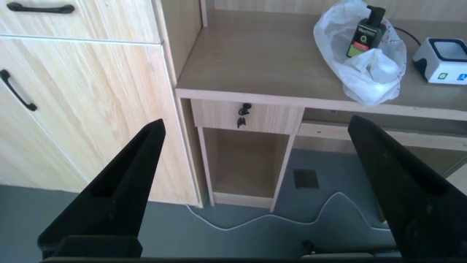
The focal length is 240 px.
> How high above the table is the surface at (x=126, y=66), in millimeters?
approximately 53mm
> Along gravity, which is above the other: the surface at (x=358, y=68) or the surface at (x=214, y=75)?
the surface at (x=358, y=68)
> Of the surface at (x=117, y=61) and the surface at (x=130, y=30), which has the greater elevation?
the surface at (x=130, y=30)
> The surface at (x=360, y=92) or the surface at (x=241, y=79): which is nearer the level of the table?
the surface at (x=241, y=79)
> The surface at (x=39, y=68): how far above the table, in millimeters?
approximately 35mm
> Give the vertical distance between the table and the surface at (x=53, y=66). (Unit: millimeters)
approximately 42mm
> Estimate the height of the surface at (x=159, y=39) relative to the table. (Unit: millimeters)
approximately 115mm
